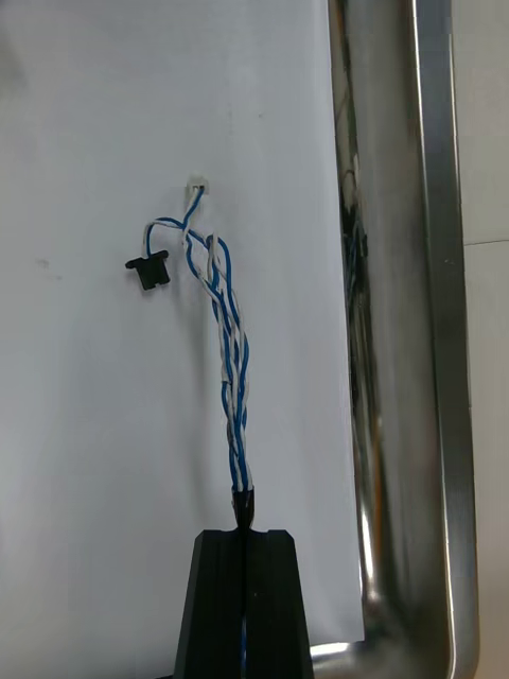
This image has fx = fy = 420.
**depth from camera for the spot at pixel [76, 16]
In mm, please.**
It's about 121 millimeters away.

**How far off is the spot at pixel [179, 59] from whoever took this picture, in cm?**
Maybe 12.7 centimeters.

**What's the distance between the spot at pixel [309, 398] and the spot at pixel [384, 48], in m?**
They're about 0.110 meters apart.

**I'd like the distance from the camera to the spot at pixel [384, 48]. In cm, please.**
Close to 11.8 centimeters.

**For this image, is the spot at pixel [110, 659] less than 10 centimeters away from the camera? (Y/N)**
N

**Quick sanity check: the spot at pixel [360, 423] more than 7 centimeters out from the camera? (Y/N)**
Y

